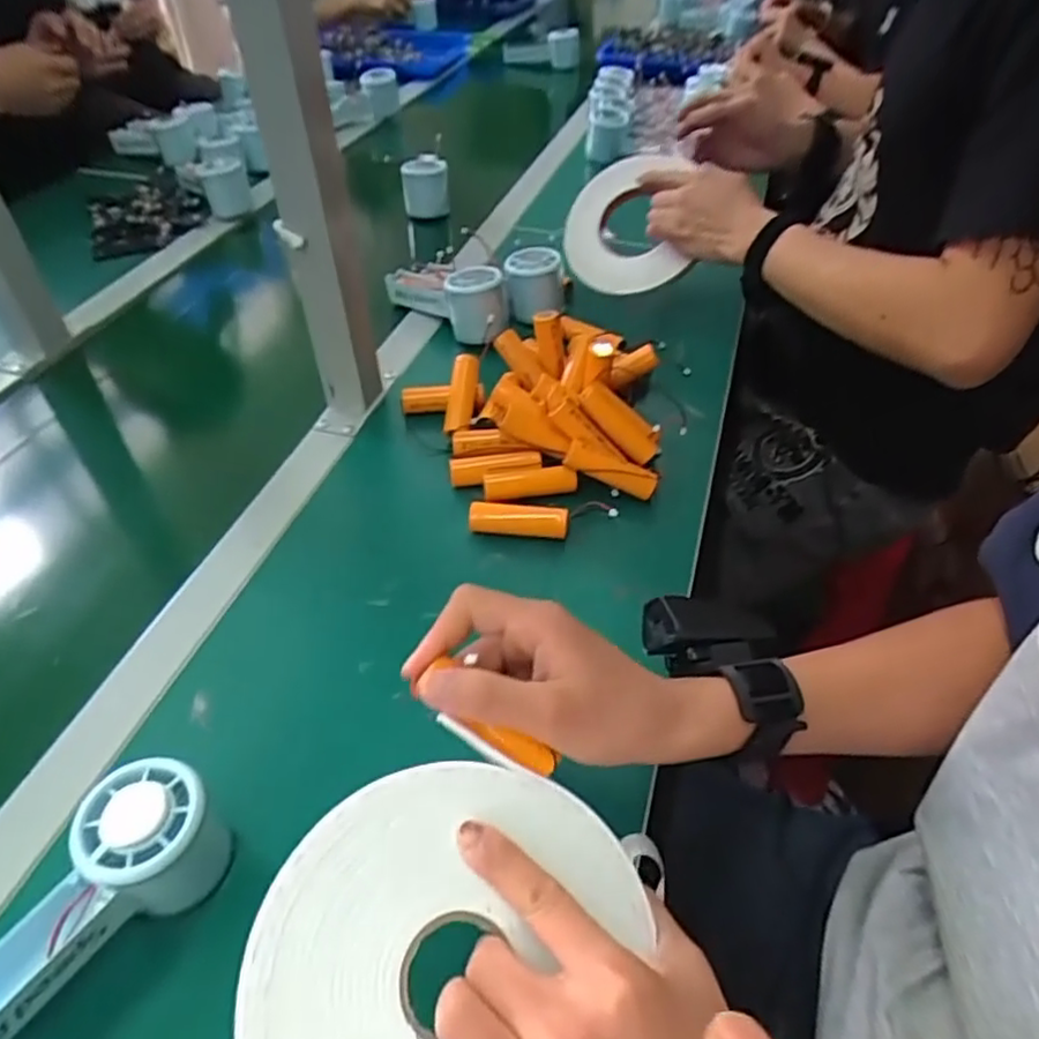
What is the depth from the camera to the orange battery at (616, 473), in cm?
54.9
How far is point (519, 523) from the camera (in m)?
0.517
